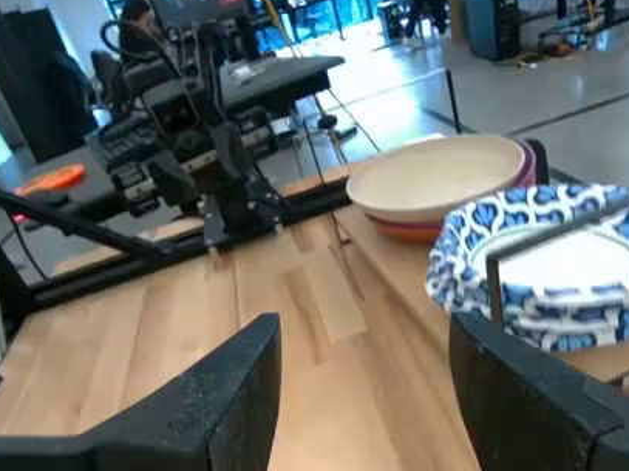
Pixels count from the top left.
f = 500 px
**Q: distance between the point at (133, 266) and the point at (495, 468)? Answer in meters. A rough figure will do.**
~0.77 meters.

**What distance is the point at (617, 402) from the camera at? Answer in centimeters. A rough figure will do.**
~6 centimeters.

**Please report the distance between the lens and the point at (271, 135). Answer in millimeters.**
~582 millimeters.

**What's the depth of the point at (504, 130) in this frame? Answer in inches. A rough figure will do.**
~122 inches.

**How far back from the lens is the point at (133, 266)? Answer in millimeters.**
~785 millimeters.

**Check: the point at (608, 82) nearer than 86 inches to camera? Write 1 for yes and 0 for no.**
0

